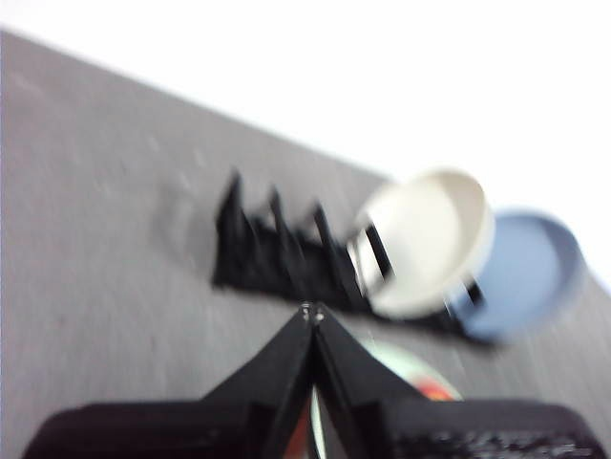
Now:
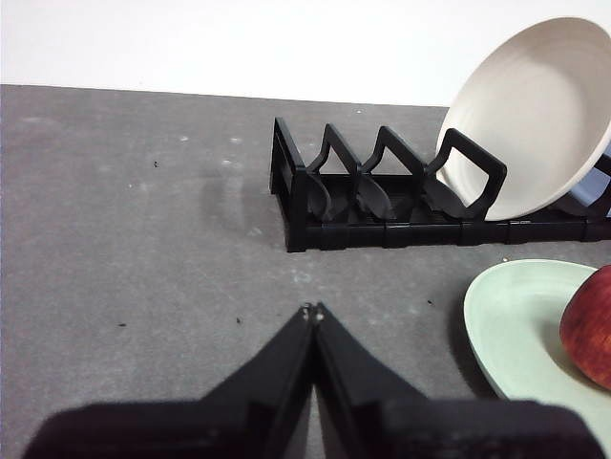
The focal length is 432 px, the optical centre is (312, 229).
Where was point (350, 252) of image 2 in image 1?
[259, 302]
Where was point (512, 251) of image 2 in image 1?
[381, 332]
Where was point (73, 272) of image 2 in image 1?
[32, 262]
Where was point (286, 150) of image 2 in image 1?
[234, 207]
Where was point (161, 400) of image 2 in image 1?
[80, 393]
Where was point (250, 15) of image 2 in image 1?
[247, 47]
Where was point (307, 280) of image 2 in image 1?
[217, 317]
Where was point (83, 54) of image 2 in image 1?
[84, 27]
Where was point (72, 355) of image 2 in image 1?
[19, 339]
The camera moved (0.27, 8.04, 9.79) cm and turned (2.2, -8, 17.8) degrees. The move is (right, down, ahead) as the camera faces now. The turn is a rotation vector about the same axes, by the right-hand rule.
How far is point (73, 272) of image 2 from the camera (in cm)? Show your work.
In image 1: (32, 262)
Lens distortion: small
Without the rotation = (32, 262) rotated by (-2.2, 8, -17.8) degrees = (132, 345)
Shift in y = 345 - 272 = 73 px
Pixels from centre = 345 - 229 = 116 px
Depth = (focal length * move down - pixels from centre * move ahead) / shift = (432 * 8.04 - 116 * 9.79) / 73 = (3473.28 - 1135.64) / 73 = 2337.64 / 73 = 32.0 cm
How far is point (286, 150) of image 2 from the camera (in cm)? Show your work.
In image 1: (234, 207)
Lens distortion: small
Without the rotation = (234, 207) rotated by (-2.2, 8, -17.8) degrees = (294, 239)
Shift in y = 239 - 150 = 89 px
Pixels from centre = 239 - 229 = 10 px
Depth = (focal length * move down - pixels from centre * move ahead) / shift = (432 * 8.04 - 10 * 9.79) / 89 = (3473.28 - 97.9) / 89 = 3375.38 / 89 = 37.9 cm
